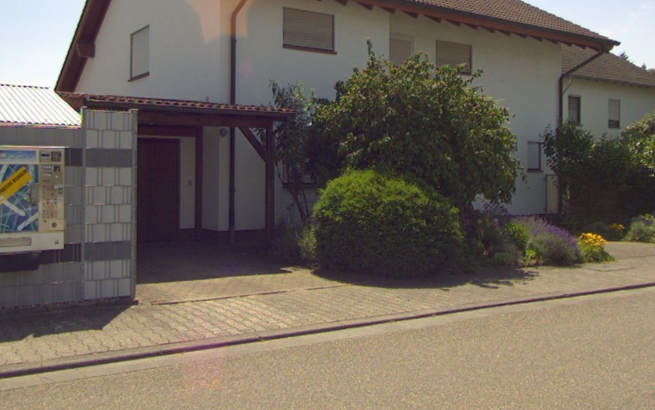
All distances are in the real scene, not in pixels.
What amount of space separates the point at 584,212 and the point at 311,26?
31.1ft

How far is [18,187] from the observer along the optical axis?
604cm

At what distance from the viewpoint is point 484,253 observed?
10.7m

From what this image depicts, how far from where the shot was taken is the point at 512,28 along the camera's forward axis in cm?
1805

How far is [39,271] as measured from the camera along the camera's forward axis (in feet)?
21.2

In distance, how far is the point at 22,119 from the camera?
664cm

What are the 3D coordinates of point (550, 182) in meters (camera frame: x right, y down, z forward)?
(6.91, -0.74, 21.25)

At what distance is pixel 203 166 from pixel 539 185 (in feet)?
38.8

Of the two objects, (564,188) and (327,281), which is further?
(564,188)

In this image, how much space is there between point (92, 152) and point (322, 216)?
13.6ft

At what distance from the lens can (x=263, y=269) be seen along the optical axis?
9615 mm

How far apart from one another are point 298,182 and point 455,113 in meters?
3.19

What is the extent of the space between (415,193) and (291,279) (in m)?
2.26

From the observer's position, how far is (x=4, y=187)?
5966mm

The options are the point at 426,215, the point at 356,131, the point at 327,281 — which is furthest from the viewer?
the point at 356,131

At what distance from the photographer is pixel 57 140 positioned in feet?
21.3

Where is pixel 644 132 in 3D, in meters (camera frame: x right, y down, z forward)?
(10.04, -2.27, 21.98)

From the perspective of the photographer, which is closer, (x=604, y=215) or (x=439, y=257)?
(x=439, y=257)

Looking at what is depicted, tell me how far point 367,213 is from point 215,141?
4.99m

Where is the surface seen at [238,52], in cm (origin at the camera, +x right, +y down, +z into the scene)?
(-191, -313, 1335)

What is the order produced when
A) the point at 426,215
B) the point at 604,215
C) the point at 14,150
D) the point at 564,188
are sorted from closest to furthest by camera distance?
the point at 14,150, the point at 426,215, the point at 604,215, the point at 564,188

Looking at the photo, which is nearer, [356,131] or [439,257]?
[439,257]

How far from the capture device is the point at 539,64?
68.2ft
